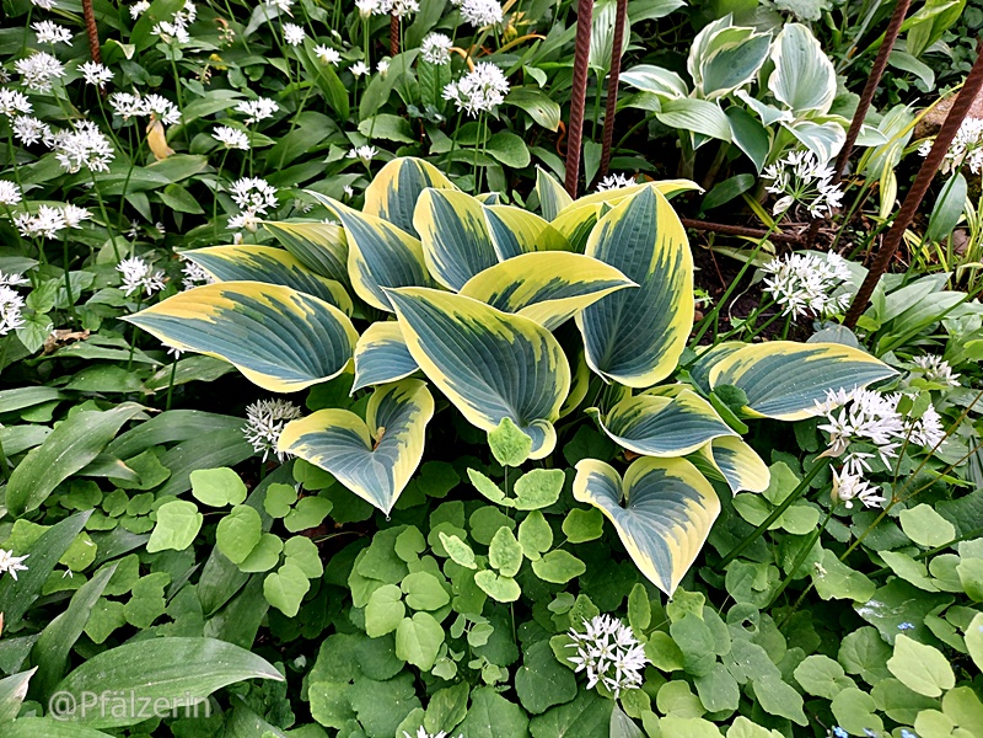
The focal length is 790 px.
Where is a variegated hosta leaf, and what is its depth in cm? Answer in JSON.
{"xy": [257, 331], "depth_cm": 44.3}
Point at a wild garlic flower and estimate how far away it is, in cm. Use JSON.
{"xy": [807, 284], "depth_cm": 45.1}
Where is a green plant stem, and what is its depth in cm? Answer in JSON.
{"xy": [777, 511], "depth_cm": 39.9}
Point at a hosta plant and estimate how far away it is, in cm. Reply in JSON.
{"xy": [510, 356], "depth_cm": 42.9}
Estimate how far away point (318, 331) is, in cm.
45.3
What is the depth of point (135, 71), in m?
0.672
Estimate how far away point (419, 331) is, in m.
0.408
